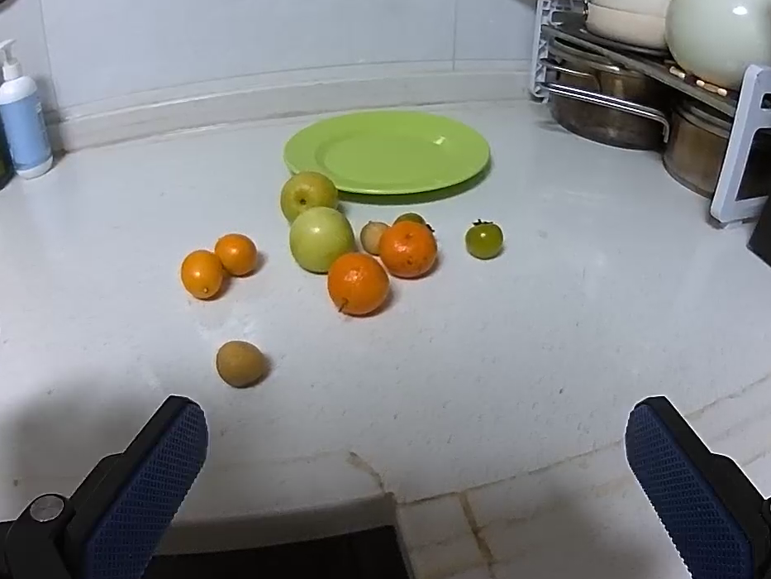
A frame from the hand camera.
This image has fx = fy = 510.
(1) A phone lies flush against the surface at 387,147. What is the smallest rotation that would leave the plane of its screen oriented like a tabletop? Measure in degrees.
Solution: 2
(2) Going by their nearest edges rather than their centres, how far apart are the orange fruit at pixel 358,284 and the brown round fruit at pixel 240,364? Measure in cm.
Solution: 6
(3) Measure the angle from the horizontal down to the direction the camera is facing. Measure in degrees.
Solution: 38
